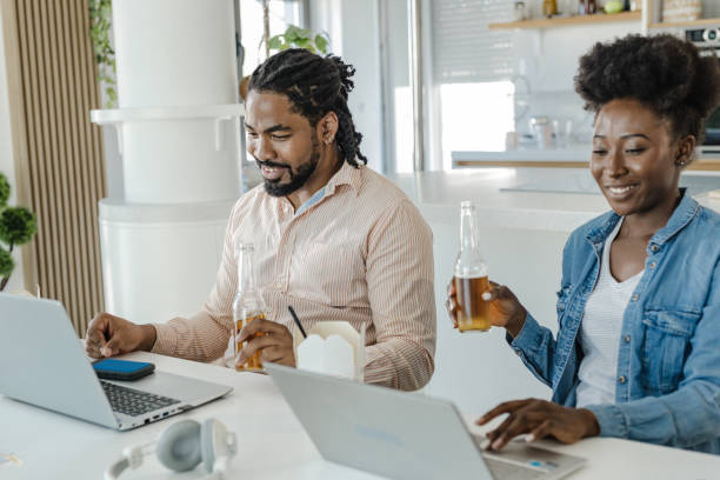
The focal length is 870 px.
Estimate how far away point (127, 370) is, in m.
1.66
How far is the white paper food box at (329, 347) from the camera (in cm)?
133.3
